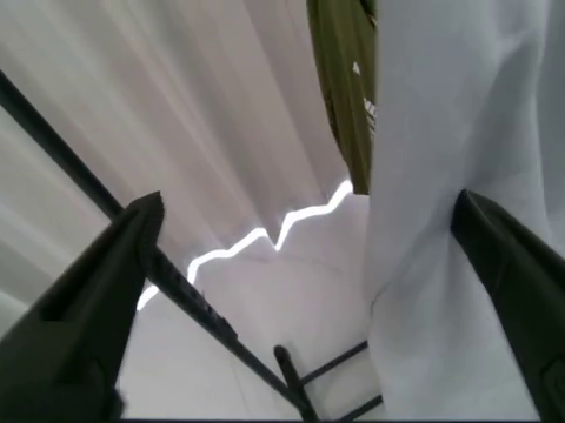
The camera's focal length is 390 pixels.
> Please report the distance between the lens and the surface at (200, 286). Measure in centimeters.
Roughly 142.2cm.
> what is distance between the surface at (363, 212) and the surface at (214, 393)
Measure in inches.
Roughly 31.2in.
